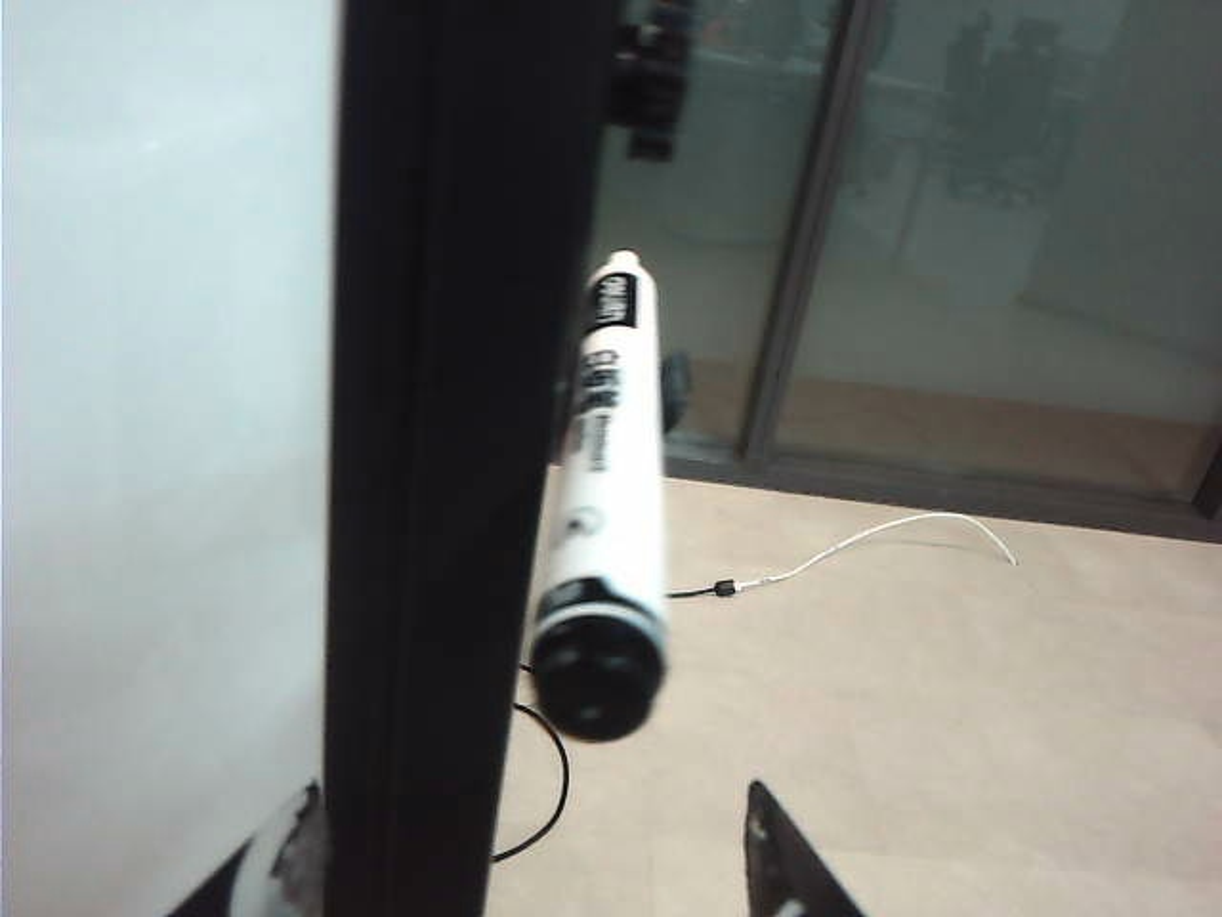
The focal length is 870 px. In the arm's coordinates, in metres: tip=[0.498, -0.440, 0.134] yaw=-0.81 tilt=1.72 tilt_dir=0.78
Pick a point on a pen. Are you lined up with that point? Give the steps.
Pen: pixel (611, 516)
Where the gripper would land if lowered straight down: (540, 793)
Error right in the picture ~ 0.003 m
Error up in the picture ~ 0.016 m
Picture right, in the arm's axes = (cos(yaw), sin(yaw)) = (cos(-0.81), sin(-0.81)) = (0.689, -0.724)
Picture up, in the arm's axes = (-sin(yaw), cos(yaw)) = (0.724, 0.689)
Move = error right * picture right + error up * picture up = 0.003 * (0.689, -0.724) + 0.016 * (0.724, 0.689) = (0.014, 0.009) m
Target = tip + move = (0.498, -0.440) + (0.014, 0.009) = (0.512, -0.431) m
Length of the move = sqrt(0.014**2 + 0.009**2) = 0.017 m
Lined up (within 0.02 m)? 0.017 < 0.02, so yes
